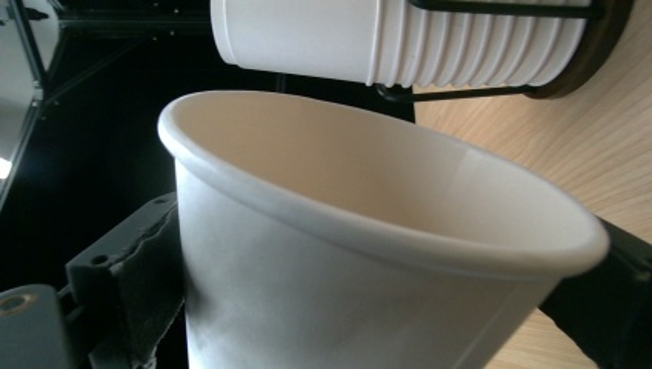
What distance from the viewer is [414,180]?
11.2cm

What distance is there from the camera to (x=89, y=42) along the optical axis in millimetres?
1472

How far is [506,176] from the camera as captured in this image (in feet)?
0.301

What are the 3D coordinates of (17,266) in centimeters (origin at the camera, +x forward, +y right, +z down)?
(123.1, -113.9, 30.6)

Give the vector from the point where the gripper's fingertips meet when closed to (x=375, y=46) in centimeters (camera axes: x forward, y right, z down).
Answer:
(9.8, 2.3, -9.3)

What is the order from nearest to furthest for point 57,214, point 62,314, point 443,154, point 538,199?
point 62,314 < point 538,199 < point 443,154 < point 57,214

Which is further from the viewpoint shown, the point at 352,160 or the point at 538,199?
the point at 352,160

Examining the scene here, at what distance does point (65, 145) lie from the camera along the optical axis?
1.343 meters

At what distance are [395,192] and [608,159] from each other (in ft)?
0.561

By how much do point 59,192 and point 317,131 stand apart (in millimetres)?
1574

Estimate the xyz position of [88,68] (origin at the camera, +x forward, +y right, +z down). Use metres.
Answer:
(1.441, -1.028, -0.503)

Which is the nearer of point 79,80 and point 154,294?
point 154,294

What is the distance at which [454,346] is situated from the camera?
52 mm

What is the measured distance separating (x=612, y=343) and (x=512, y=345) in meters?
0.287

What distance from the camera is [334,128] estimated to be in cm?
11.3

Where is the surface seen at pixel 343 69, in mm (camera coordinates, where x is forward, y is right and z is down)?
(235, 13, -80)

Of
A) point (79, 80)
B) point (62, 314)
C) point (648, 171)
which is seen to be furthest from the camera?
point (79, 80)

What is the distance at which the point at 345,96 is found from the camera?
1.423 meters

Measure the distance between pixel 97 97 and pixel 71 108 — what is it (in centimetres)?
11.1

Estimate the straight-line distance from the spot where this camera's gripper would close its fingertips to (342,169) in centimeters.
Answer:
1.2

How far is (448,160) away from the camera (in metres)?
0.107

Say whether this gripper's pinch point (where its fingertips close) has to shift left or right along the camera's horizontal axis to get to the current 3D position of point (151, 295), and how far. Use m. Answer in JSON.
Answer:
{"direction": "left", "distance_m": 0.044}

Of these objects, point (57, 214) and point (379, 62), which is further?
point (57, 214)

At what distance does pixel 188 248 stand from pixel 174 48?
168.5cm

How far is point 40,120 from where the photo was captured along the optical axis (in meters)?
1.368

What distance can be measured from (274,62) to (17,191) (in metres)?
1.567

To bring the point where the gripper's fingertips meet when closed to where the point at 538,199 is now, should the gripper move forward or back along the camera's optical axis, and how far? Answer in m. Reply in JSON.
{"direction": "back", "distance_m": 0.032}
